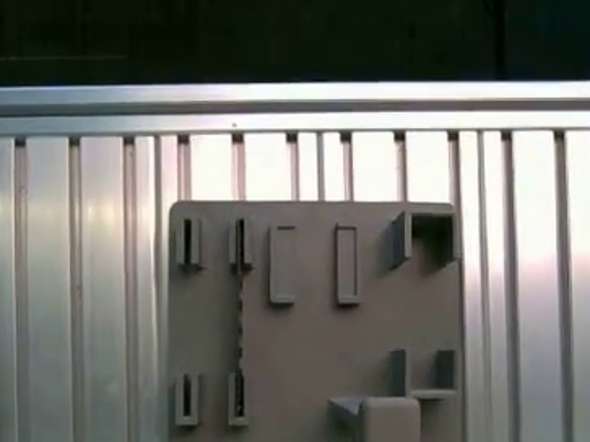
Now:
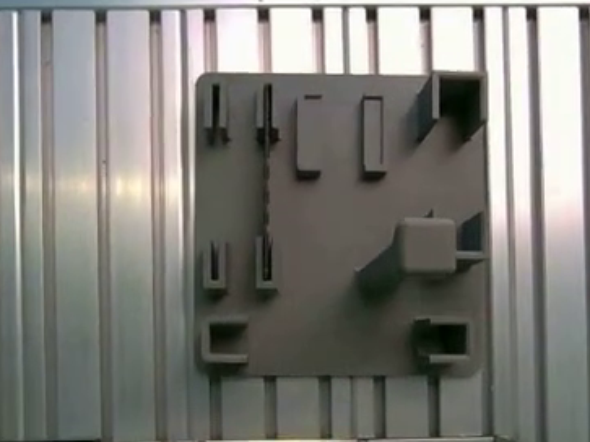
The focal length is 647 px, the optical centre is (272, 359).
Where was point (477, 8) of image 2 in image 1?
[451, 132]
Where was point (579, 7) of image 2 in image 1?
[553, 130]
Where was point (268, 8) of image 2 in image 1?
[242, 133]
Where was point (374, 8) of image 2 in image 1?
[348, 132]
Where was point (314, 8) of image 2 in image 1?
[288, 132]
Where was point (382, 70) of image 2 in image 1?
[357, 196]
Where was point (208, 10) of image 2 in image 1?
[182, 135]
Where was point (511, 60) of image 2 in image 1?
[486, 184]
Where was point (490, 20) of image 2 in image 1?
[464, 143]
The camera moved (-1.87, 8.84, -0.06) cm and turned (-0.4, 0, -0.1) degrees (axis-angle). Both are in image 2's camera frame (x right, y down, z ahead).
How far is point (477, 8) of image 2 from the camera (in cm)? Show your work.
Same point in image 1: (451, 132)
Lens distortion: small
Corrected for the turn = (451, 132) rotated by (0.4, 0, 0.1) degrees = (452, 127)
Parallax in y = 127 - 8 = 119 px
Pixels from centre = 127 - 359 = -232 px
Depth = (focal length · move down - pixels from centre · move ahead) / parallax = (647 · 8.84 - (-232) · (-0.06)) / 119 = (5719.48 - 13.92) / 119 = 5705.56 / 119 = 47.9 cm
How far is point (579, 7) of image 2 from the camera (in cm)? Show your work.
Same point in image 1: (553, 130)
Lens distortion: too large to triangulate
Estimated depth ≈ 47.6 cm
